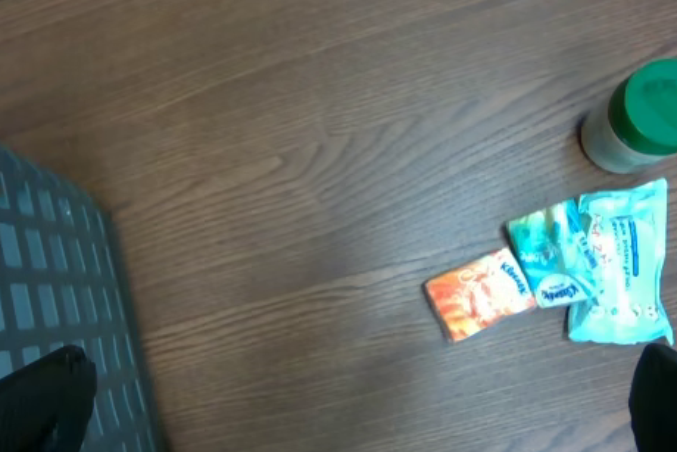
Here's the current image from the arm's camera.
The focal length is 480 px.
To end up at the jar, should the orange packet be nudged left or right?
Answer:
Right
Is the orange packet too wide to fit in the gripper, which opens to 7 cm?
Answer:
No
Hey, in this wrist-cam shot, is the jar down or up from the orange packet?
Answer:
Up
